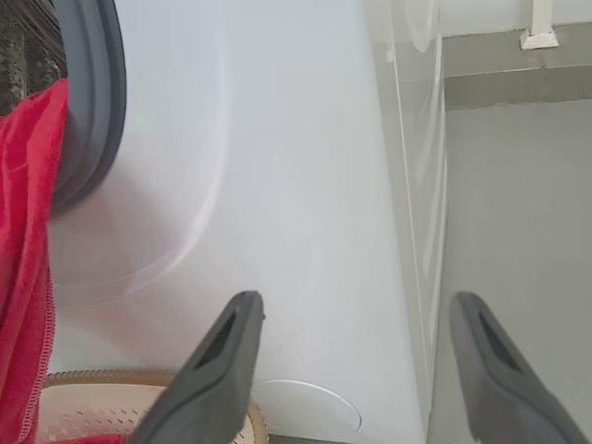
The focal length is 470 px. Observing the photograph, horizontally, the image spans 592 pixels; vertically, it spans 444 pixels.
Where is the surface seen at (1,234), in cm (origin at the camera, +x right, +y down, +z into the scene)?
(-17.9, 0.8, 30.4)

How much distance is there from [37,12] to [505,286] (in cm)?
73.2

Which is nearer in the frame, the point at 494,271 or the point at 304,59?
the point at 304,59

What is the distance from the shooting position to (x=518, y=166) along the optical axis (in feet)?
2.653

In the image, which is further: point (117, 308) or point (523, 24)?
point (523, 24)

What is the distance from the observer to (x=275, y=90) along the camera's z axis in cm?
23.7

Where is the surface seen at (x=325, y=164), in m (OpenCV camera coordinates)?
(0.016, -0.030, 0.254)

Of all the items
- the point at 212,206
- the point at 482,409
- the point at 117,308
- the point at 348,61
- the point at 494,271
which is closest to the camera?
the point at 482,409

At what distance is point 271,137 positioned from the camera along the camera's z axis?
0.253m

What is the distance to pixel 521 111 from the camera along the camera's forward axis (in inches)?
37.93

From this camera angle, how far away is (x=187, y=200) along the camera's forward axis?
0.318m

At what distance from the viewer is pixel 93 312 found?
0.406 metres

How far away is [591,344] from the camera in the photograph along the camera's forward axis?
1.622 feet

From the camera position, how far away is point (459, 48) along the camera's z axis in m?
1.099

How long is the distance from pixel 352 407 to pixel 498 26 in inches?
40.17

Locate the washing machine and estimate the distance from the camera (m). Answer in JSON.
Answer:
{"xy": [265, 125], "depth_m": 0.250}

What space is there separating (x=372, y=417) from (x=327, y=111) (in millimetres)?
288

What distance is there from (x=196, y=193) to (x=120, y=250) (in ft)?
0.333
